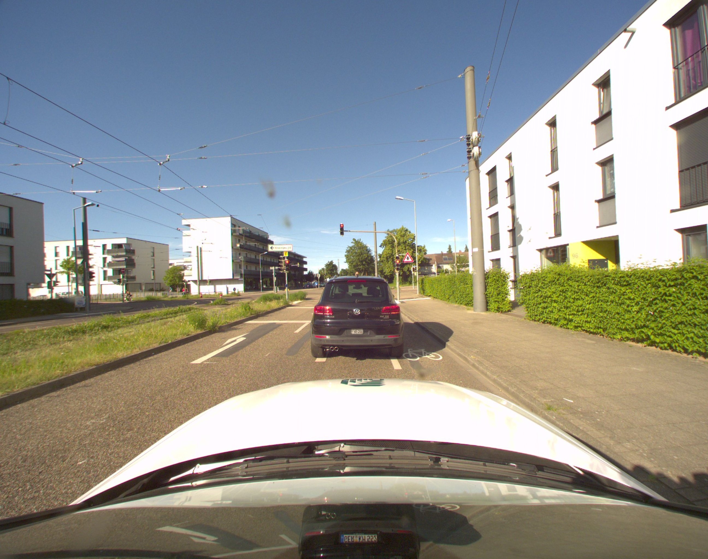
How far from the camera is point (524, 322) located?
310 inches

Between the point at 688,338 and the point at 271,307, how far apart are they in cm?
1385

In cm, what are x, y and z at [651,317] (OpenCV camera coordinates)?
(531, 71, 481)

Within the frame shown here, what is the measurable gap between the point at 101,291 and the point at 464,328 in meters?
79.9

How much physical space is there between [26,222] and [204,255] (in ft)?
120

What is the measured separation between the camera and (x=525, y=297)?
326 inches

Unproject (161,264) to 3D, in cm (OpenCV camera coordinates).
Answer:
(-5132, -350, 6866)

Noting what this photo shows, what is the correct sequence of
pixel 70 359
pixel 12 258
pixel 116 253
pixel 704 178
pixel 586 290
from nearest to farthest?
pixel 70 359 < pixel 586 290 < pixel 704 178 < pixel 12 258 < pixel 116 253

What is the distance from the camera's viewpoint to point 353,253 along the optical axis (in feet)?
222

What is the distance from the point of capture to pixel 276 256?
257ft

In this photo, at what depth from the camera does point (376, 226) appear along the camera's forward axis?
5198 centimetres

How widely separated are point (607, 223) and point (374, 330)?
393 inches

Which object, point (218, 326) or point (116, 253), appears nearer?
point (218, 326)

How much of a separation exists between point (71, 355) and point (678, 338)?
11486 mm

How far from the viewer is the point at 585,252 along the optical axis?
10.3m

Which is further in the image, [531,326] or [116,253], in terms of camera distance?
[116,253]

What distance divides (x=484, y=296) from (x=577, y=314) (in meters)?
4.06

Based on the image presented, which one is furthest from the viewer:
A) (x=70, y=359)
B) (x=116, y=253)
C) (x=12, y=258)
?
(x=116, y=253)

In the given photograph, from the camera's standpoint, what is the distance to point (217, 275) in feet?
187

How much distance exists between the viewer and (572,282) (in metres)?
6.46

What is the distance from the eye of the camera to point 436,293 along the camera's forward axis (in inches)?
724

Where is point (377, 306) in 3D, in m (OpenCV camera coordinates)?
(0.33, 0.52, 4.79)

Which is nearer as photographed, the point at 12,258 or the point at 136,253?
the point at 12,258
